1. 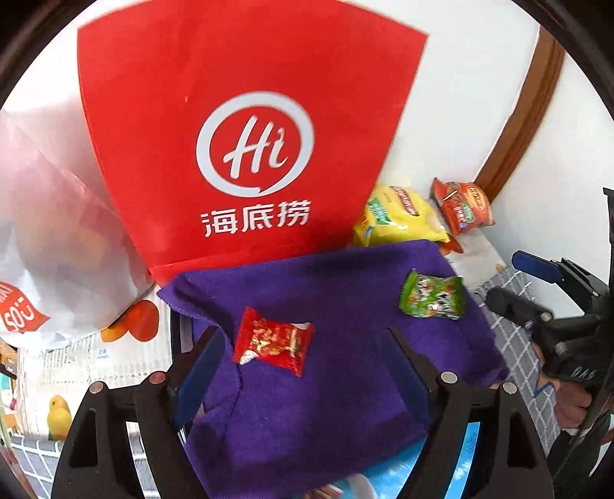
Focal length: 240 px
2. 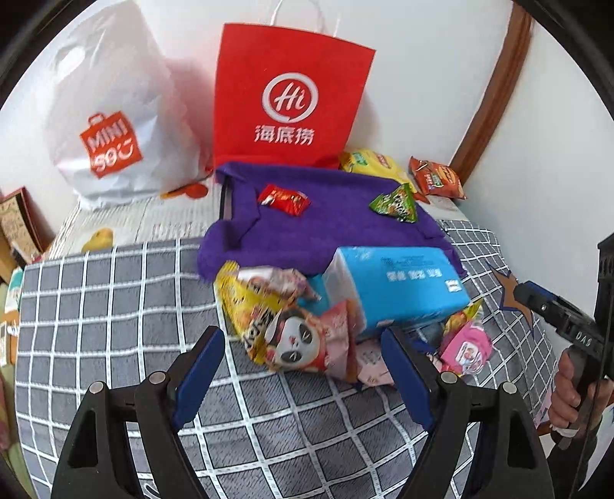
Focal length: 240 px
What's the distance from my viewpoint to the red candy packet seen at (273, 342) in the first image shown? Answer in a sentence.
The red candy packet seen at (273, 342) in the first image shown sits 7.7 inches from the camera.

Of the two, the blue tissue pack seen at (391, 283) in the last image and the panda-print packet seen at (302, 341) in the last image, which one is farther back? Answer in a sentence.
Checking the blue tissue pack seen at (391, 283) in the last image against the panda-print packet seen at (302, 341) in the last image, the farther from the camera turns out to be the blue tissue pack.

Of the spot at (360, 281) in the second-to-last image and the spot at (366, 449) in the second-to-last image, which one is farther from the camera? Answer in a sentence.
Between the spot at (366, 449) in the second-to-last image and the spot at (360, 281) in the second-to-last image, the more distant from the lens is the spot at (360, 281) in the second-to-last image.

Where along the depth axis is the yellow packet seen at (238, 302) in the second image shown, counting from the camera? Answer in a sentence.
From where the picture was taken, the yellow packet seen at (238, 302) in the second image shown is about 7.3 inches away.

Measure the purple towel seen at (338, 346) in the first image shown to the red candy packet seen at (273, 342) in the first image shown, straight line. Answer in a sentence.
The direct distance between the purple towel seen at (338, 346) in the first image shown and the red candy packet seen at (273, 342) in the first image shown works out to 2.7 inches.

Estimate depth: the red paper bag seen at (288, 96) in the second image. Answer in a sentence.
The red paper bag seen at (288, 96) in the second image is at a depth of 11.3 inches.

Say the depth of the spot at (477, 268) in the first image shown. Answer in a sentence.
The spot at (477, 268) in the first image shown sits 13.2 inches from the camera.

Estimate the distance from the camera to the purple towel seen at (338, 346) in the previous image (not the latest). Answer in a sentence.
The purple towel seen at (338, 346) in the previous image (not the latest) appears at a camera distance of 8.9 inches.

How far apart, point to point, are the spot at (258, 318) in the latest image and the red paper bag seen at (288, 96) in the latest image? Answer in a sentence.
The 3D distance between the spot at (258, 318) in the latest image and the red paper bag seen at (288, 96) in the latest image comes to 12.2 inches.

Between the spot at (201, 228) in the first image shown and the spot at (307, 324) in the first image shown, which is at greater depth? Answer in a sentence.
For the spot at (201, 228) in the first image shown versus the spot at (307, 324) in the first image shown, the deeper object is the spot at (307, 324) in the first image shown.

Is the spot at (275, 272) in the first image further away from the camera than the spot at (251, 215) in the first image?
yes

